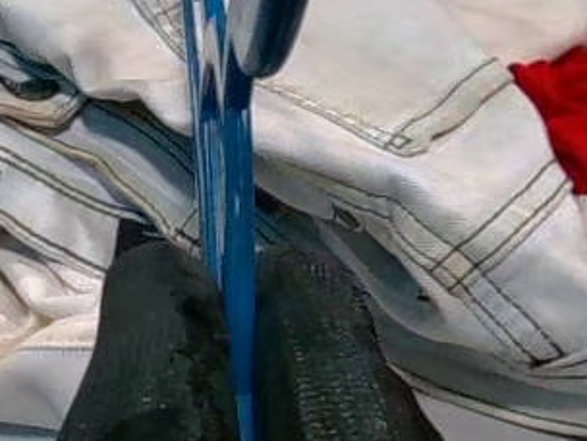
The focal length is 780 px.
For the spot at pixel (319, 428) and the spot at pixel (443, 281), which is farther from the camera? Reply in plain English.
In terms of distance to the camera, between the spot at pixel (319, 428) and the spot at pixel (443, 281) the larger belongs to the spot at pixel (443, 281).
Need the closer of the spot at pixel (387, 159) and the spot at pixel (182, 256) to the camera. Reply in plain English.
Out of the spot at pixel (387, 159) and the spot at pixel (182, 256), closest to the camera is the spot at pixel (182, 256).
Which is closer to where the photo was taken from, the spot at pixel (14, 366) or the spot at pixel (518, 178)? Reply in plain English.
Of the spot at pixel (14, 366) and the spot at pixel (518, 178), the camera is closer to the spot at pixel (14, 366).
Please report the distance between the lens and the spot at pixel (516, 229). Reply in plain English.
Seen from the camera, the spot at pixel (516, 229) lies at a depth of 199 mm.
